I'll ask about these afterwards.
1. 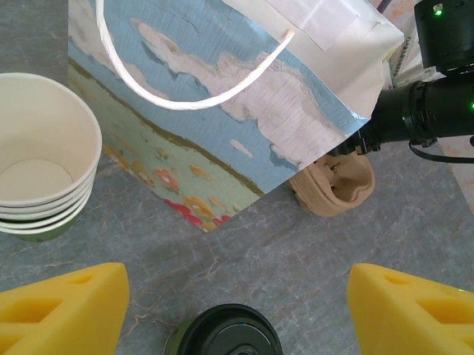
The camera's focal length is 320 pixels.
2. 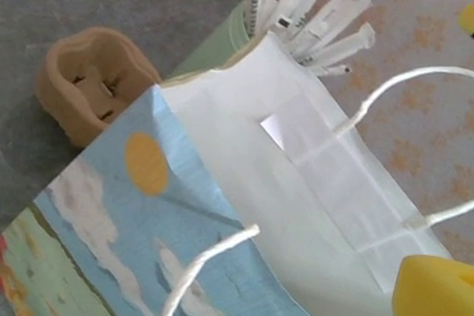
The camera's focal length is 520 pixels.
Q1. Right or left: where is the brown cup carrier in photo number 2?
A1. Left

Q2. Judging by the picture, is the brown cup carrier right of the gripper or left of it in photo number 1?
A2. Right

